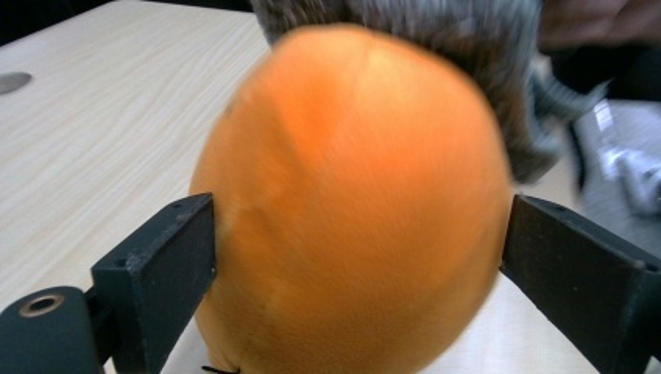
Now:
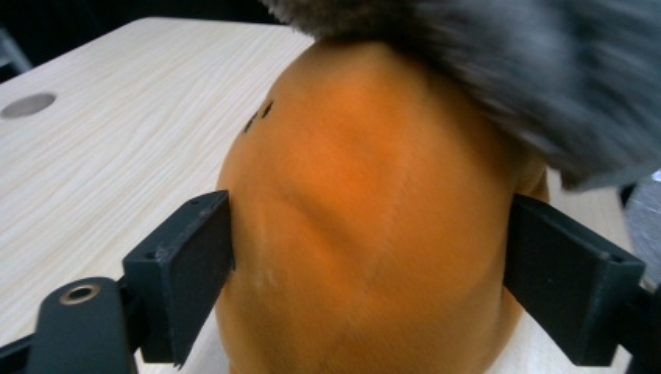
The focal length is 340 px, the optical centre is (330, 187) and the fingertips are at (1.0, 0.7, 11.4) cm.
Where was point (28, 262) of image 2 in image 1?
[17, 240]
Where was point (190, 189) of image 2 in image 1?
[181, 171]
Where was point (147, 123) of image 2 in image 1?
[132, 106]
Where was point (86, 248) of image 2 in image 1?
[77, 227]
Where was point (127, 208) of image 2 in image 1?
[117, 188]
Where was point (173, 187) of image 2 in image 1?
[164, 169]
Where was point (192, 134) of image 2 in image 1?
[180, 118]
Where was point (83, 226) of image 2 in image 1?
[72, 206]
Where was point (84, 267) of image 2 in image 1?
[76, 245]
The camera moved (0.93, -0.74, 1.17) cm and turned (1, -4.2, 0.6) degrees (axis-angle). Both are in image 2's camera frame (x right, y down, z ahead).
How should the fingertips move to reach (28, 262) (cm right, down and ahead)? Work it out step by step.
Match in image 1: (17, 240)
Lens distortion: small
Without the rotation = (17, 240) rotated by (-1, 4.2, -0.6) degrees = (60, 246)
Shift in x = 60 − 28 = 32 px
Pixels from centre = 60 − 330 = -270 px
Depth = (focal length × move right − pixels from centre × move ahead) / shift = (340 × 0.93 − (-270) × 1.17) / 32 = (316.2 − (-315.9)) / 32 = 632.1 / 32 = 19.8 cm
Right of the camera ≈ -17.8 cm
Down from the camera ≈ 4.4 cm
Offset = (right, down, depth) − fingertips = (-17.8, 4.4, 19.8) − (1.0, 0.7, 11.4) = (-18.8, 3.7, 8.4) cm
Between the fingers? no
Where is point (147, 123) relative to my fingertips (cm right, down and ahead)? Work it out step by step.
Match in image 1: (132, 106)
Lens distortion: small
Without the rotation = (132, 106) rotated by (-1, 4.2, -0.6) degrees = (164, 117)
Shift in x = 164 − 147 = 17 px
Pixels from centre = 164 − 330 = -166 px
Depth = (focal length × move right − pixels from centre × move ahead) / shift = (340 × 0.93 − (-166) × 1.17) / 17 = (316.2 − (-194.22)) / 17 = 510.42 / 17 = 30.0 cm
Right of the camera ≈ -16.3 cm
Down from the camera ≈ -5.7 cm
Offset = (right, down, depth) − fingertips = (-16.3, -5.7, 30.0) − (1.0, 0.7, 11.4) = (-17.3, -6.4, 18.6) cm
Between the fingers? no
